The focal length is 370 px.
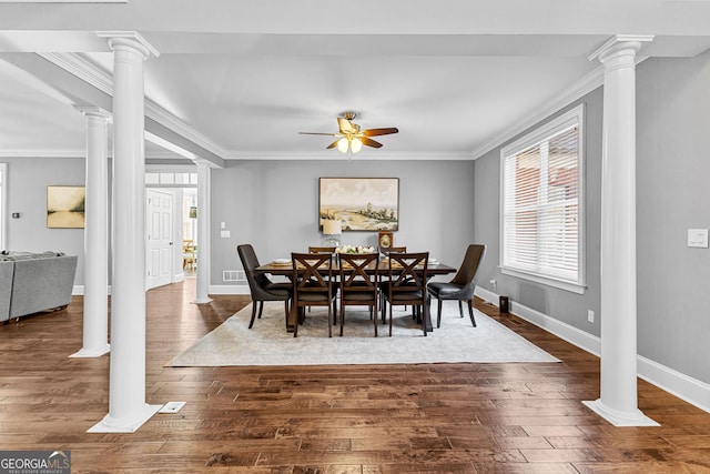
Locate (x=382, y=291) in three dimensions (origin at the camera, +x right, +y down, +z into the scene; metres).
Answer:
(0.32, 0.63, 4.35)

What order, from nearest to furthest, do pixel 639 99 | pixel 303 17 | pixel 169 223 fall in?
pixel 303 17 → pixel 639 99 → pixel 169 223

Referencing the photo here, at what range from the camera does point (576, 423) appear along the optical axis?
218 cm

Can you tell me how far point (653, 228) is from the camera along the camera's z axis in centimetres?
276

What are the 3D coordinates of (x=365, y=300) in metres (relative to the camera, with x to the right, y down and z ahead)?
(0.11, 0.67, 3.98)

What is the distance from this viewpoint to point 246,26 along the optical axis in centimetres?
217

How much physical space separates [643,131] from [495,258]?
10.1 feet

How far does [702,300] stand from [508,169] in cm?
321

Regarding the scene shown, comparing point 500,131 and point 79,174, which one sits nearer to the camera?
point 500,131

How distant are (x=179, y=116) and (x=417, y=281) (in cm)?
345

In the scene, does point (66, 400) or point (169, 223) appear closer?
point (66, 400)

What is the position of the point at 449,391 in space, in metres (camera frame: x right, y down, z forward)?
(0.67, 1.08, 2.62)

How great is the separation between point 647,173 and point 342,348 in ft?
9.50

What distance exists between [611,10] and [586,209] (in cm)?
187

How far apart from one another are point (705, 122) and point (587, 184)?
115 centimetres

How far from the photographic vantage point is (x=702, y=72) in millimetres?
2420

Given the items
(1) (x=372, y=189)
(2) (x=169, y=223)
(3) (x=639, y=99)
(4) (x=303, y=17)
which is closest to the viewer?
(4) (x=303, y=17)

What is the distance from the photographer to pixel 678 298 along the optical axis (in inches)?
101

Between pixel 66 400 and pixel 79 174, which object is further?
pixel 79 174

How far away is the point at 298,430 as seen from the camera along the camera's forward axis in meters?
2.11

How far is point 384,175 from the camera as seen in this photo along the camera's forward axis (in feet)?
21.6

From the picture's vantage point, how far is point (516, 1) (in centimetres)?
216

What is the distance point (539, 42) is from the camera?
7.46 feet
